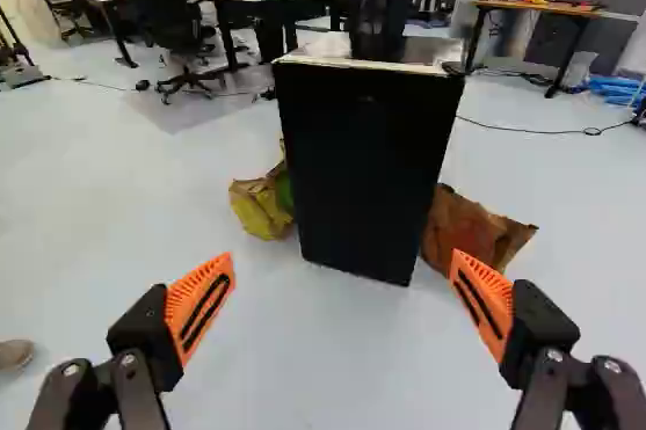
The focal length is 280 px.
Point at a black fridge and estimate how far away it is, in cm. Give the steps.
Position in the image: (364, 165)
Endpoints: (283, 140), (437, 181)
Size in the image = sqrt((437 - 283)^2 + (181 - 140)^2) = 159 px
Real size ≈ 45.7 cm
Depth = focal length * real size / size in the image = 280 * 45.7 / 159 = 80.5 cm
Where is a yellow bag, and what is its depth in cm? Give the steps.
Position in the image: (260, 208)
Endpoints: (255, 179), (281, 237)
Size in the image = sqrt((281 - 255)^2 + (237 - 179)^2) = 64 px
Real size ≈ 29.6 cm
Depth = focal length * real size / size in the image = 280 * 29.6 / 64 = 129.5 cm
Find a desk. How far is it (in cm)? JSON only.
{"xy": [563, 9], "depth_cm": 217.9}
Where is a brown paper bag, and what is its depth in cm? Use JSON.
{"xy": [477, 232], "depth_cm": 102.2}
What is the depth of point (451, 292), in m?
1.072
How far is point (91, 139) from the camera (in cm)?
205.4
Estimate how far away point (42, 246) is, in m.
1.262
